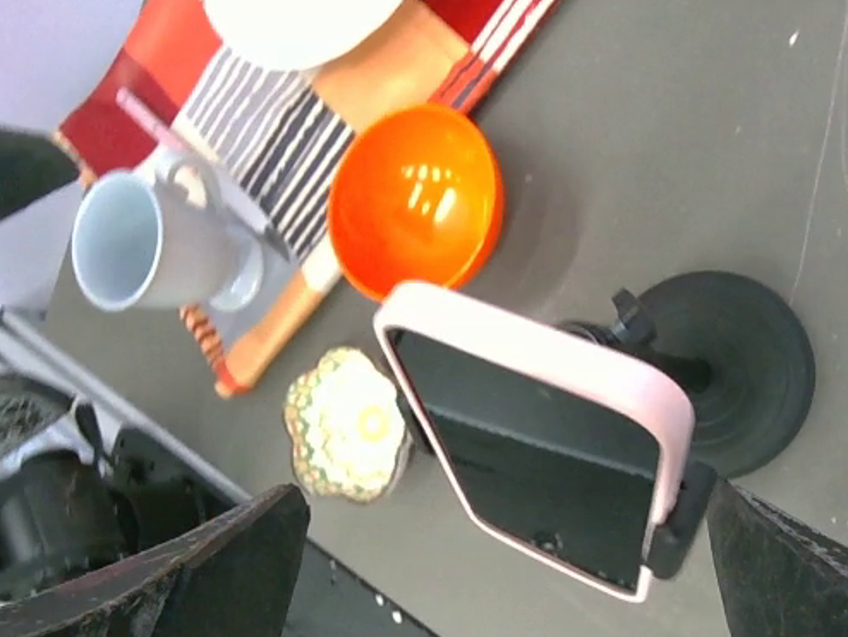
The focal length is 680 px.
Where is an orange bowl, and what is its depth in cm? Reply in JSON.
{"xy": [416, 189], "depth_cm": 40.5}
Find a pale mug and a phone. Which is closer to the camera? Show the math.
Pale mug: at (138, 241), depth ≈ 44.9 cm
Phone: at (557, 435), depth ≈ 16.0 cm
Depths: 16.0 < 44.9
Closer to the camera: phone
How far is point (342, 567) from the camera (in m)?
0.47
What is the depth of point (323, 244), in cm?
45.6
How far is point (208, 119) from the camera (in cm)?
51.7
